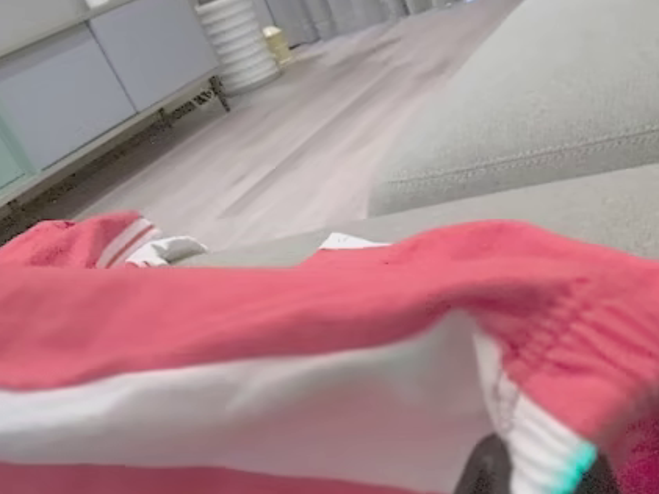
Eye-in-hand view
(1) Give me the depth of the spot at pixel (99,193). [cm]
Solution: 293.8
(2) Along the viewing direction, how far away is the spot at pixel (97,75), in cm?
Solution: 293.5
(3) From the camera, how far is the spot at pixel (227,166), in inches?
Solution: 101.9
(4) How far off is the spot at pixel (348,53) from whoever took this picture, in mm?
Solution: 3611
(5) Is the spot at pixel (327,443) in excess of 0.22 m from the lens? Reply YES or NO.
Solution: NO
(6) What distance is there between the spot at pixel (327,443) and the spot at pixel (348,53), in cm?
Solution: 358.0
